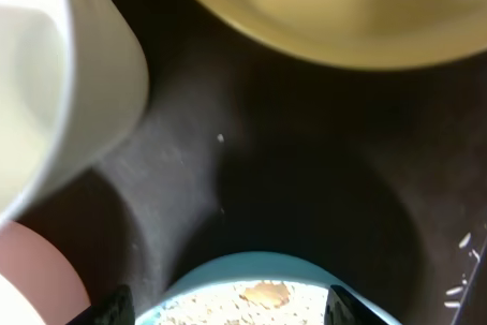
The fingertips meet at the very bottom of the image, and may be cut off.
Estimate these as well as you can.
how much do we translate the arm in the plane at right angles to the fingers to target the white cup at pixel [17, 71]
Report lengths in inches. Format: JSON Positive means right and up.
Answer: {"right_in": -3.2, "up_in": 2.2}
How far to go forward till I'm level with the white cup at pixel [17, 71]? Report lengths in inches. Format: JSON
Answer: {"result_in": 2.7}
Could you estimate how far the light blue bowl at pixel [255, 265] is from the fingertips of the gripper? Report lengths in inches. Format: JSON
Answer: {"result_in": 2.0}
